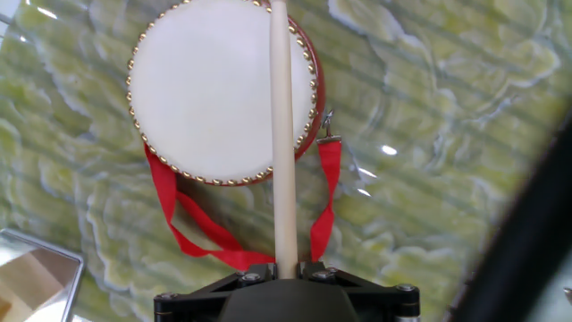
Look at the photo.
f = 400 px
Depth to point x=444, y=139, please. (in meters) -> 0.455 meters
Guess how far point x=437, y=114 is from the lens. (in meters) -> 0.451 meters
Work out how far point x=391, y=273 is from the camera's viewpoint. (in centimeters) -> 48.1 centimeters
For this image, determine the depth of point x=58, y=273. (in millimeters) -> 476 millimeters
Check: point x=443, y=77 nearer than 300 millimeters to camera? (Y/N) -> N
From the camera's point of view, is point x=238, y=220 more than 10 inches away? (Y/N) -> Y
